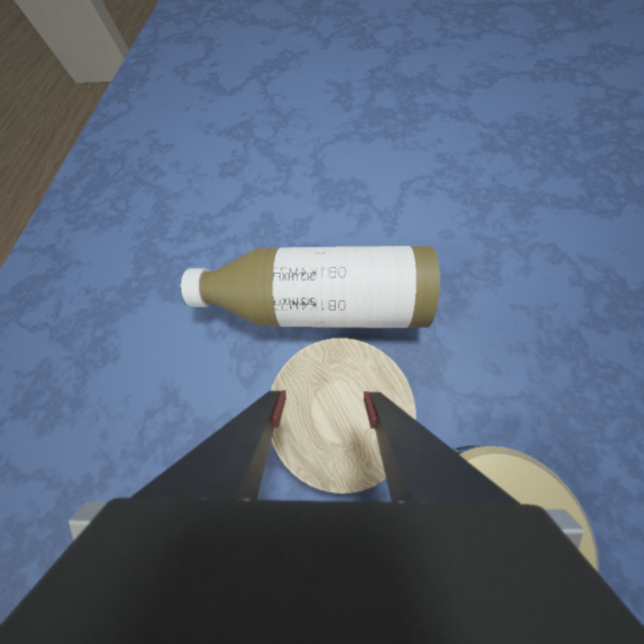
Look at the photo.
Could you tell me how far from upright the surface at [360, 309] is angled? 31°.
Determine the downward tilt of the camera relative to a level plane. 67°.
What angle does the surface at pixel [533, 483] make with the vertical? 90°.
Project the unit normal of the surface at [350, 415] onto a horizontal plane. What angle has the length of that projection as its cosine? 90°.
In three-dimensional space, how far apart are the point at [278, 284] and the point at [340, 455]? 12 cm.
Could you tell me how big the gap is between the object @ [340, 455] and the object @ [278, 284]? 1 cm.
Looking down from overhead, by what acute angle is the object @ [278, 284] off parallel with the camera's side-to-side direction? 2°.
